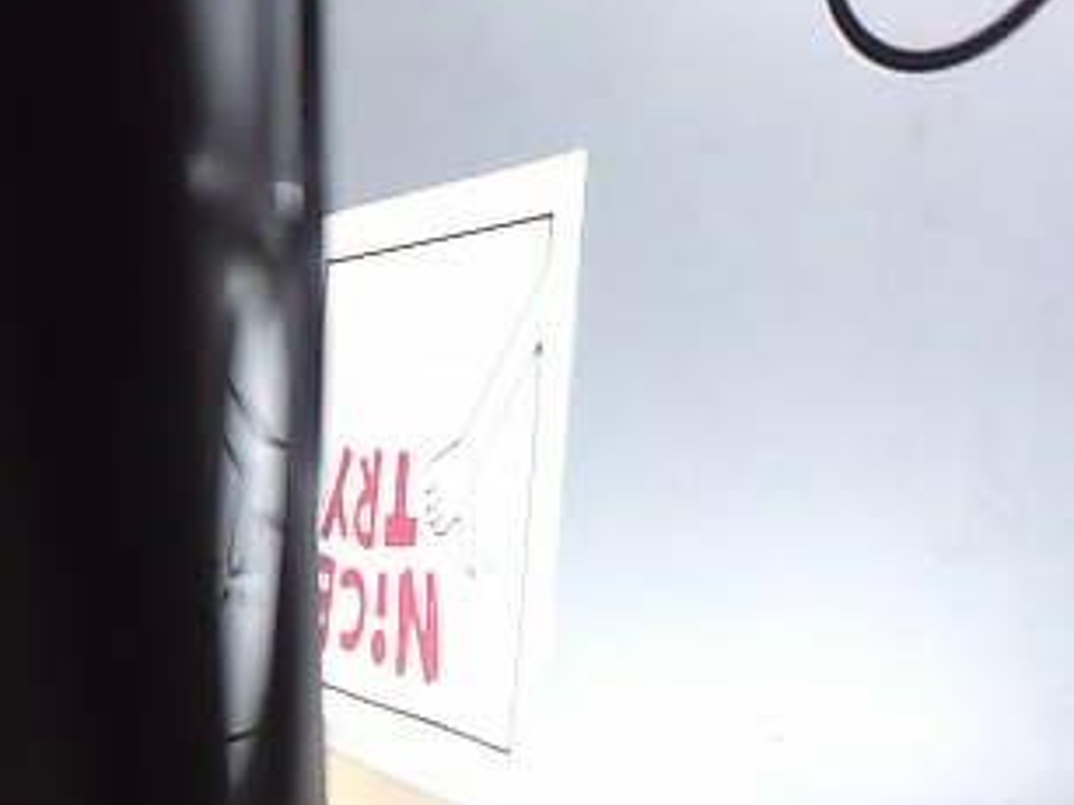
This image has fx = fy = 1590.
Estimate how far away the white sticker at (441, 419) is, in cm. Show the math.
Real span ~ 8.4 cm
Edges: (417, 719), (460, 185)
Apparent span = sqrt((460 - 417)**2 + (719 - 185)**2) = 536 px
Depth = focal length * real span / apparent span = 1590 * 8.4 / 536 = 24.9 cm
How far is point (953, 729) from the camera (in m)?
0.15
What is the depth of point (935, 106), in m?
0.16
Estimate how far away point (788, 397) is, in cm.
17.8
